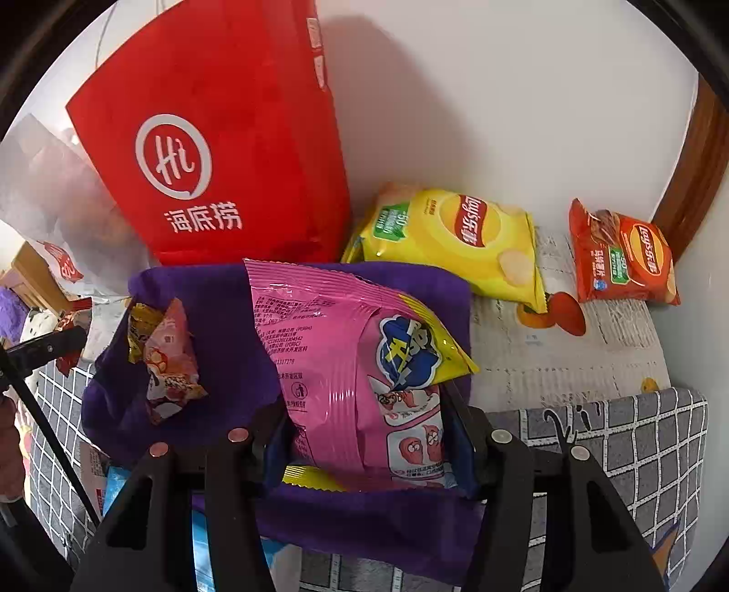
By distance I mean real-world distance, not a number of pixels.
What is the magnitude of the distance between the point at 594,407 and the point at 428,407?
18.6 centimetres

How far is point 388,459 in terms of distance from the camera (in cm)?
8.2

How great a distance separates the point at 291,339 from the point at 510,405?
17.1 cm

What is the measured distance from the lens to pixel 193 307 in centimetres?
25.1

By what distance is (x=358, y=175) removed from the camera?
0.28 metres

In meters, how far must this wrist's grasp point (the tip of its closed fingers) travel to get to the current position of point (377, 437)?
0.05

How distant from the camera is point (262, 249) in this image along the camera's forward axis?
229 mm

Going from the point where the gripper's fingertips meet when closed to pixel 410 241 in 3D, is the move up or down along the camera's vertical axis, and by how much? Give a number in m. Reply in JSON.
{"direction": "up", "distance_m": 0.095}

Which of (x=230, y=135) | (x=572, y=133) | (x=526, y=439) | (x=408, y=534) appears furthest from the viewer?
(x=572, y=133)

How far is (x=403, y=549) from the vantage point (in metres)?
0.11

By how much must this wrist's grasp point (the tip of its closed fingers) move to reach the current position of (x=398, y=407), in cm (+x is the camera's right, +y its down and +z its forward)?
(0.8, -0.5, -4.3)

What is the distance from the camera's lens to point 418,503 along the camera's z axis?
13.1cm

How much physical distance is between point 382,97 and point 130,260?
34.3 cm

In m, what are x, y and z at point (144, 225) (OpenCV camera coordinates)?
(-0.239, -0.090, 0.218)

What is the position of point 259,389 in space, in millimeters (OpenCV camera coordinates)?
(-87, 63, 205)

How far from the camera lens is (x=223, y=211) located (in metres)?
0.20

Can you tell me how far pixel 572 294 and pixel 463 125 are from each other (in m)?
0.21

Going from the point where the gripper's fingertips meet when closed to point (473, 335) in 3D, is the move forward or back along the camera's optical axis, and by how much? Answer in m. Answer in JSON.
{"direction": "forward", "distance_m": 0.095}

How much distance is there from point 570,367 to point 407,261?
17.4 cm

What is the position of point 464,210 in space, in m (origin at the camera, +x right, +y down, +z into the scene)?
(0.090, -0.095, 0.246)

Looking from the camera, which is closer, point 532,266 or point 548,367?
point 548,367

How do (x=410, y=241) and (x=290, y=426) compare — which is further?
(x=410, y=241)

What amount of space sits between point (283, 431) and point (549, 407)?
0.19 m

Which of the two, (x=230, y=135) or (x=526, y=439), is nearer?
(x=230, y=135)

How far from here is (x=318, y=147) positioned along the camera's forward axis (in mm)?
186

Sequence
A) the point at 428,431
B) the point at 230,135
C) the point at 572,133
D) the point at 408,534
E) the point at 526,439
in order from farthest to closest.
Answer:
the point at 572,133, the point at 526,439, the point at 230,135, the point at 408,534, the point at 428,431

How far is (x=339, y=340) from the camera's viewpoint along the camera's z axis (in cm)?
8.9
